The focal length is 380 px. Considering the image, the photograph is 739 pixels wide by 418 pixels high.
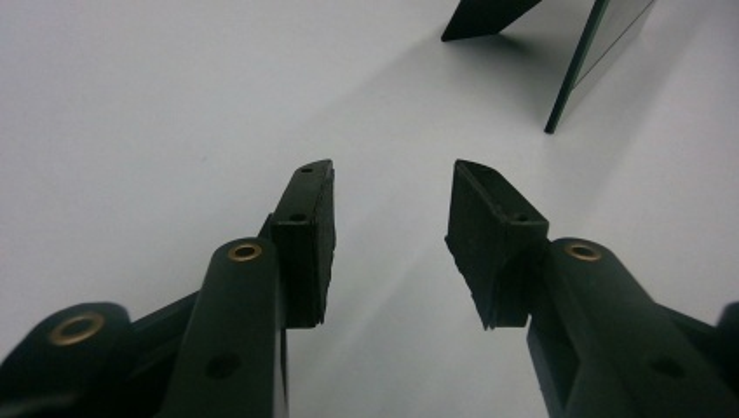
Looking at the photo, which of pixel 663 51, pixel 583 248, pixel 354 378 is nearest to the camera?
pixel 583 248

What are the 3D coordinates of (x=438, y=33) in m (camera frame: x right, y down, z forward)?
(0.046, -0.118, 0.253)

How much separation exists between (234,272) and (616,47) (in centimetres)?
30.3

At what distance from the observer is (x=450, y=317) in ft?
0.500

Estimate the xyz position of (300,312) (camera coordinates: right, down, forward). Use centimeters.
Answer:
(-1.6, 2.4, 8.6)

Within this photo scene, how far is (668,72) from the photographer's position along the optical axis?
271mm

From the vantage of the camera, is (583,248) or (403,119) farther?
(403,119)

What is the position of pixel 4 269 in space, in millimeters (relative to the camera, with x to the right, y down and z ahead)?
(-134, 22, 138)

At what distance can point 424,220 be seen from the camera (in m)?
0.175

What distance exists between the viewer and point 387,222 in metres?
0.172

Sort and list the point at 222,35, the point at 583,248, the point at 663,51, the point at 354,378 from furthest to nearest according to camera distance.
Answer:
the point at 663,51 → the point at 222,35 → the point at 354,378 → the point at 583,248

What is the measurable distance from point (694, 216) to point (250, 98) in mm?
246

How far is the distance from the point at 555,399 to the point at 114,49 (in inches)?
9.85

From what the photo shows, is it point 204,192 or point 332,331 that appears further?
point 204,192

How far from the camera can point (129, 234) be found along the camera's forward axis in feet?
0.498

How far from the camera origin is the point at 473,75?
0.237 m

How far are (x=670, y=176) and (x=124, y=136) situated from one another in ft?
0.950

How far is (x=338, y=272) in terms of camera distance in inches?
6.15

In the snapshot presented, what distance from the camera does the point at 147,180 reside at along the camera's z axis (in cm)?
16.6

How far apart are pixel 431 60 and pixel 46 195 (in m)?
0.211

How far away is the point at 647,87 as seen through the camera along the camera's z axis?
0.843 feet

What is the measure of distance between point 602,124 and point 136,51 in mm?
273

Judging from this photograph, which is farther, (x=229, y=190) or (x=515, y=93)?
(x=515, y=93)
